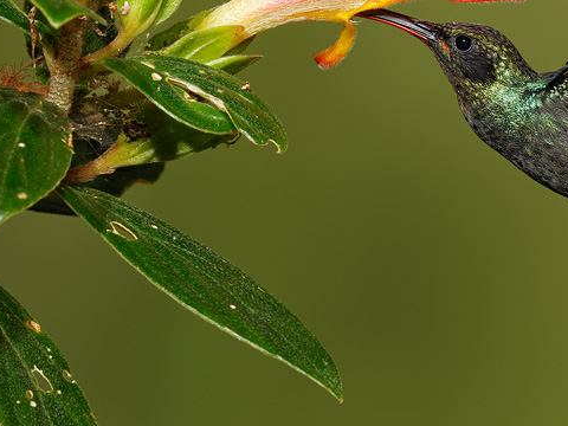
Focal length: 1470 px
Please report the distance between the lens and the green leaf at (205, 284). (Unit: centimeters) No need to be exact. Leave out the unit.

24

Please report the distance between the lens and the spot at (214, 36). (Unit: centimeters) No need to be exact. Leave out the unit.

26

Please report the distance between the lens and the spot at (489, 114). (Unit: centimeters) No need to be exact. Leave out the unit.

31

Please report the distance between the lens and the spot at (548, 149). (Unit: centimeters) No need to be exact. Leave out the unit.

31

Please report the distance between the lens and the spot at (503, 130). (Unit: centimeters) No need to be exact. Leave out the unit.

31

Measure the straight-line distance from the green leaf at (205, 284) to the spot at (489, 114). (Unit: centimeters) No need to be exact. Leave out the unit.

9

